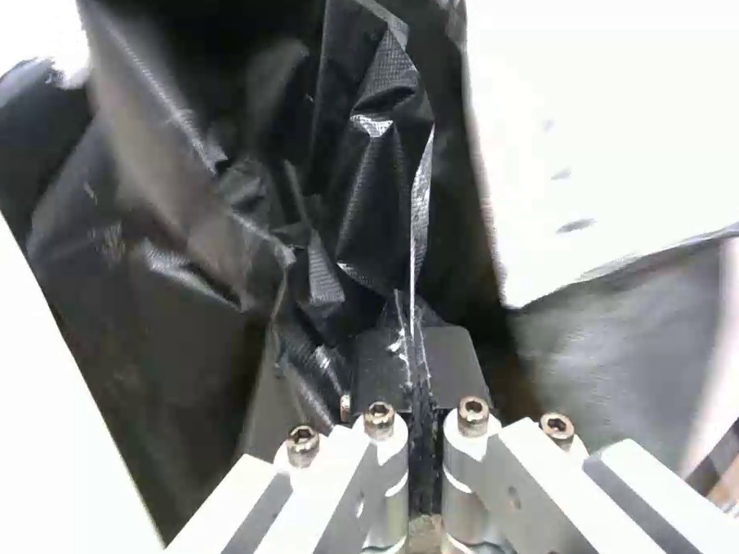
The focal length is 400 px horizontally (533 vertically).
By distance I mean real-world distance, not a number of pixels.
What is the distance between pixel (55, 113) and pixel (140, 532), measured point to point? 20.5 centimeters
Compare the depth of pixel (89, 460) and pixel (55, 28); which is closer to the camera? pixel (55, 28)
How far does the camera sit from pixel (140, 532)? 27.0 centimeters
